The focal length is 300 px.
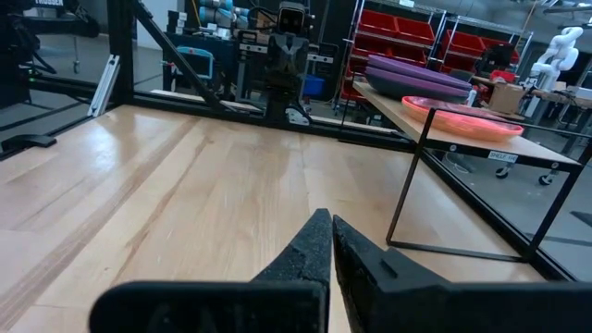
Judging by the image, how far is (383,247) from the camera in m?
0.383

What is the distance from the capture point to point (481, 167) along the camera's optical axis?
3.575 metres

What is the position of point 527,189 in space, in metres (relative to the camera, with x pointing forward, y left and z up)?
(3.205, -2.482, -0.220)

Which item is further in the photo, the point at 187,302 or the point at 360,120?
the point at 360,120

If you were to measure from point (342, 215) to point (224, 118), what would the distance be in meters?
0.427

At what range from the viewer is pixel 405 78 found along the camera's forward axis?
499mm

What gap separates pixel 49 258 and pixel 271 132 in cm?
49.7

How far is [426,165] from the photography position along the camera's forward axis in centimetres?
69.9

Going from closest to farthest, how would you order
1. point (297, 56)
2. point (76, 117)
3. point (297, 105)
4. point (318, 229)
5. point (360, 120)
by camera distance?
point (318, 229), point (297, 56), point (76, 117), point (297, 105), point (360, 120)

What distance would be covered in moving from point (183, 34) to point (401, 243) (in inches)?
108.12

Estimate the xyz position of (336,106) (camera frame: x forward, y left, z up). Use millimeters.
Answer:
(4795, -613, 989)

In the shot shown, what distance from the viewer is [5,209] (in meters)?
0.318

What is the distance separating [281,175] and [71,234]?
298 mm

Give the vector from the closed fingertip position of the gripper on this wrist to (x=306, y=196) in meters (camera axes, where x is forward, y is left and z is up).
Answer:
(0.357, -0.003, -0.025)

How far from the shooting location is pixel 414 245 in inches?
15.52

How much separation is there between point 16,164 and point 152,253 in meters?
0.268

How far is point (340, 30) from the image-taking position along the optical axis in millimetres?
4441

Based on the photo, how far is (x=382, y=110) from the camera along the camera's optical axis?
1.576 feet

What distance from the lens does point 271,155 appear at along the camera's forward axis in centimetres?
58.6

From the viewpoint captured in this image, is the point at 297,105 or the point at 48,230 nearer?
the point at 48,230

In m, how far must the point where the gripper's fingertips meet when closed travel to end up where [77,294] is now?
0.250

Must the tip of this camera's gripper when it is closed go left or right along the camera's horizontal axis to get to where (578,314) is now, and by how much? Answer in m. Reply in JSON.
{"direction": "right", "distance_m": 0.023}

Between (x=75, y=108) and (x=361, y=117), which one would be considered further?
(x=361, y=117)

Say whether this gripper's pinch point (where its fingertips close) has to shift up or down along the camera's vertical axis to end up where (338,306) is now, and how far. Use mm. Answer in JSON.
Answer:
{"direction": "down", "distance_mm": 112}

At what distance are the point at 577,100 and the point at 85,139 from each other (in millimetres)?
4014

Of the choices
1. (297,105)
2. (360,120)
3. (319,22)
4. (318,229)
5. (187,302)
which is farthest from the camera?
(319,22)

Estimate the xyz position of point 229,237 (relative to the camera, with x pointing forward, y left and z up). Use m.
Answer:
(0.345, 0.078, -0.079)
